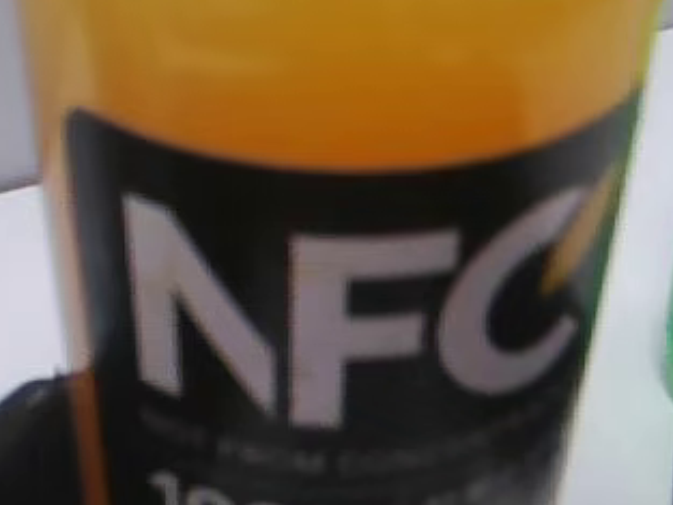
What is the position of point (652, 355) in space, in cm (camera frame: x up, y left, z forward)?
(-2.1, -6.6, 22.1)

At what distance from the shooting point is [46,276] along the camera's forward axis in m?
0.23

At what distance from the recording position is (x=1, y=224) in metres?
0.25

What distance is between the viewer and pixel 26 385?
4.64 inches

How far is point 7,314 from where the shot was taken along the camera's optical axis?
226 mm

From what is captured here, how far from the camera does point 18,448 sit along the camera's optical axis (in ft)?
0.34

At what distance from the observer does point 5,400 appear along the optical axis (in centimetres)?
11.4

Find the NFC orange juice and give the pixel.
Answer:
(342, 233)

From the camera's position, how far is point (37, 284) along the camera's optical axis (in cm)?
23.3

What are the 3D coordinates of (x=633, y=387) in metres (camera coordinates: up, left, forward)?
(-0.027, -0.060, 0.213)

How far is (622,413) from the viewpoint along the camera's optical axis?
20.8 cm
